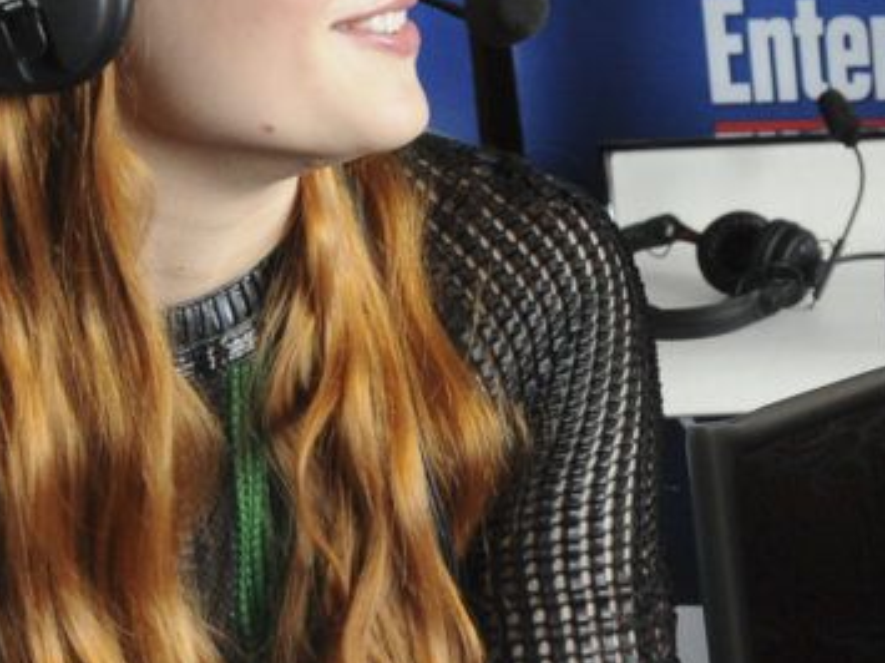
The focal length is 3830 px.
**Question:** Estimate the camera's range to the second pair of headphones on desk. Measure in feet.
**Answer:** 7.9 ft

